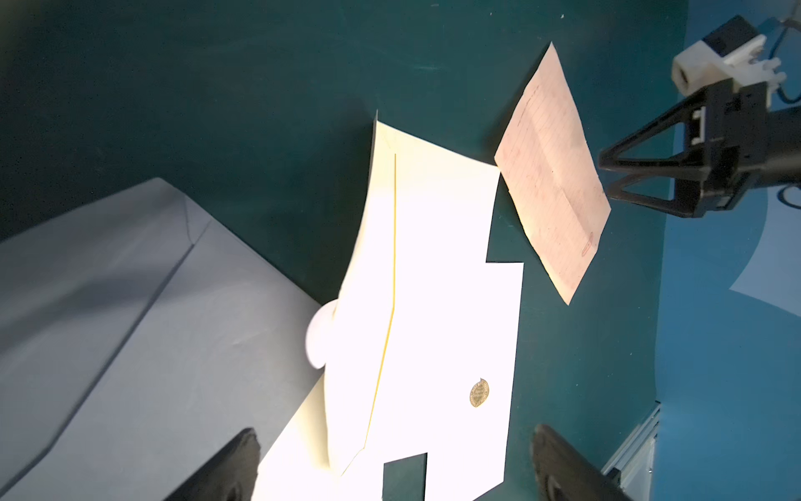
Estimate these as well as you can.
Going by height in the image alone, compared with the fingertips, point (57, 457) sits lower.
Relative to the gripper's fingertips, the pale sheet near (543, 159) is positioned 14.2cm right, 5.6cm up and 22.2cm forward.
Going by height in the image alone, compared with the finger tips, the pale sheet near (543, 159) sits higher.
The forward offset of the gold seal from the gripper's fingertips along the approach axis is 12.1cm.
